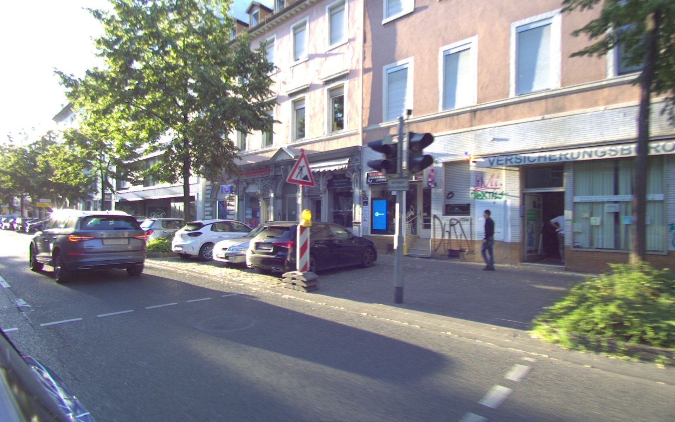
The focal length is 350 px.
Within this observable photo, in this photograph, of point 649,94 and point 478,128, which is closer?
point 649,94

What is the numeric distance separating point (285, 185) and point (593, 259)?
13757 millimetres

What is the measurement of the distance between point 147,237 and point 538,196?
11.5 m

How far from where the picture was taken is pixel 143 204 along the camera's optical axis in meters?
33.1

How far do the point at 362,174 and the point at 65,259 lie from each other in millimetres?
10533

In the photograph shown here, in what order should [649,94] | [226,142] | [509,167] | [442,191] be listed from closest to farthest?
[649,94]
[509,167]
[226,142]
[442,191]

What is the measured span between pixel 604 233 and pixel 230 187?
18472mm

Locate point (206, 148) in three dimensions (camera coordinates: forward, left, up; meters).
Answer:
(14.43, 5.18, 2.45)

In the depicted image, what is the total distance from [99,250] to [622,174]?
42.2 feet

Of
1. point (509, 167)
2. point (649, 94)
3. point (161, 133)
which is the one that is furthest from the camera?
point (161, 133)

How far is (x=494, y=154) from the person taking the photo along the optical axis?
439 inches

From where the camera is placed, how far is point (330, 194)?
17.0 meters

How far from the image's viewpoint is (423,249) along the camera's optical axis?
13.5 metres

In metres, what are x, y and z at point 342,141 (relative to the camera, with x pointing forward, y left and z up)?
(15.83, -0.47, 2.98)

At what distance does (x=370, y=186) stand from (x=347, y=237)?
17.1ft

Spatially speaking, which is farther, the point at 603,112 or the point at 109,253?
the point at 603,112

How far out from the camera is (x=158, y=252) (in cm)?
830

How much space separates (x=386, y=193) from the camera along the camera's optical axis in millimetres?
15364

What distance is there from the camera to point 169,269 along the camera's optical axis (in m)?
10.7

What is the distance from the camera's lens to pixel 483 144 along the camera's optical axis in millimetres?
11639

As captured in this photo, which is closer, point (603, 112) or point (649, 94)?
point (649, 94)

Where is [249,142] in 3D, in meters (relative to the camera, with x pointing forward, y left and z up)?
(20.70, 4.92, 3.83)

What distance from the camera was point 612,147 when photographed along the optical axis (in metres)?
9.14
